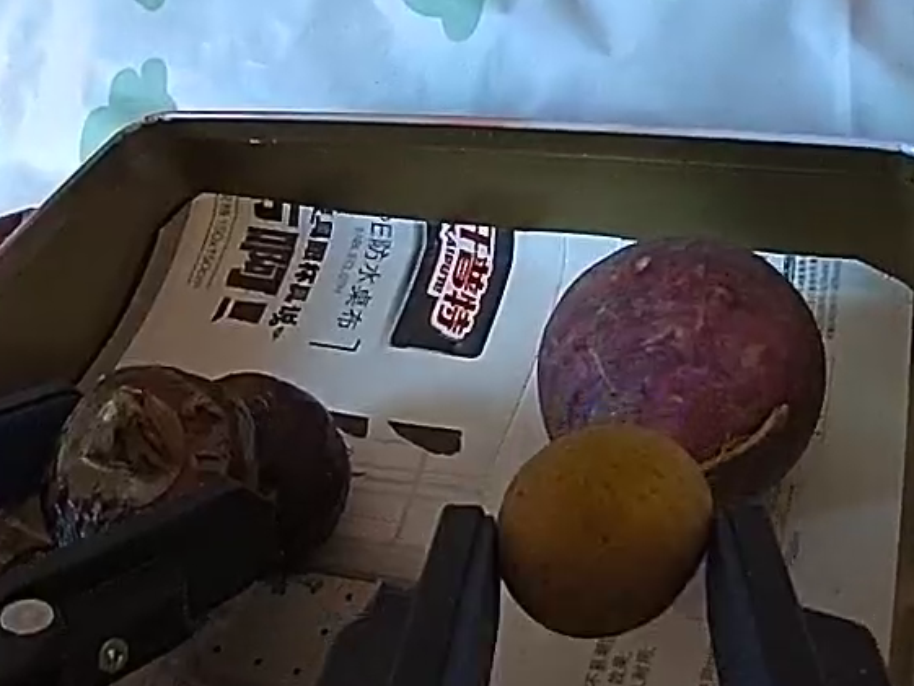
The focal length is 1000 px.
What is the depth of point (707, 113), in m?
0.242
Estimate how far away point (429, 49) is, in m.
0.266
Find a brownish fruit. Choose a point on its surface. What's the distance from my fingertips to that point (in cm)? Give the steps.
Where the fingertips would meet: pixel (601, 554), depth ~ 12.9 cm
Brownish fruit: pixel (603, 520), depth ~ 10.3 cm
Ahead = object depth - fingertip depth = 10.3 - 12.9 = -2.6 cm
Right of the fingertips ~ 0.0 cm
Down from the fingertips ~ -1.1 cm
Distance = sqrt(ahead**2 + right**2 + down**2) = sqrt((-2.6)**2 + 0.0**2 + (-1.1)**2) = 2.8 cm
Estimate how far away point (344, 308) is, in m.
0.235
